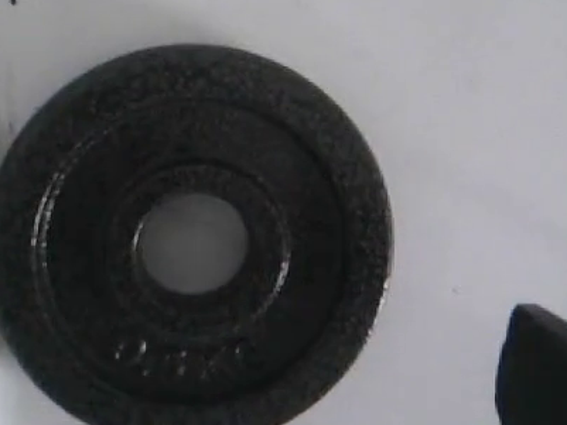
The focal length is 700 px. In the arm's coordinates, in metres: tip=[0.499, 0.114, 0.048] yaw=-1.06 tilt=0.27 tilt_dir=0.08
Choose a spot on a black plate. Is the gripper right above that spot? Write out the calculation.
Black plate: pixel (188, 246)
Spot straight below the gripper: (218, 286)
Gap right in the image ≈ -0.007 m
Gap up in the image ≈ 0.008 m
Image right, in the arm's axes = (cos(yaw), sin(yaw)) = (cos(-1.06), sin(-1.06)) = (0.489, -0.872)
Image up, in the arm's axes = (-sin(yaw), cos(yaw)) = (0.872, 0.489)
Move = gap right × image right + gap up × image up = -0.007 × (0.489, -0.872) + 0.008 × (0.872, 0.489) = (0.004, 0.010) m
New position = tip + move = (0.499, 0.114) + (0.004, 0.010) = (0.503, 0.124) m
Distance to move = √(0.004² + 0.010²) = 0.011 m
Lined up (within 0.02 m)? 0.011 < 0.02, so yes
